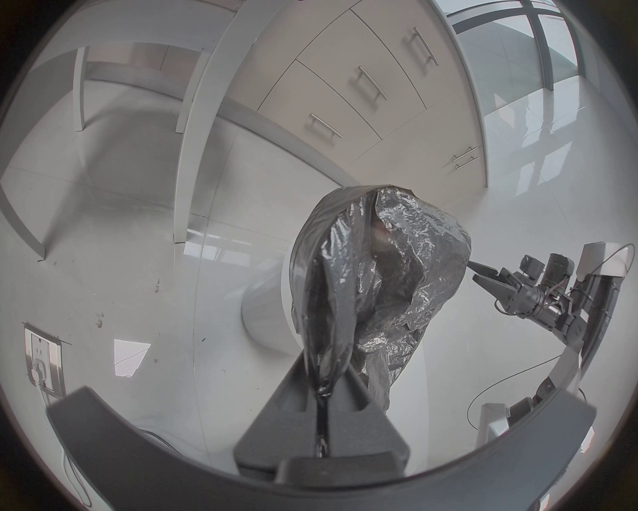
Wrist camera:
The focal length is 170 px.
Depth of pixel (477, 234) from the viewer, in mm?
Roughly 859 mm from the viewpoint.

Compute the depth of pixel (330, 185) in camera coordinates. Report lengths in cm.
Roughly 85.4 cm.

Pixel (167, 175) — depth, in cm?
It's 32.2 cm away.

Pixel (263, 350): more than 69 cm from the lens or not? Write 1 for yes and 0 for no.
0

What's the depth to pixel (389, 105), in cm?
Approximately 47.0 cm.

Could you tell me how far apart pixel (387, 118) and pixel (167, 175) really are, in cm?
Estimated: 74.8 cm.

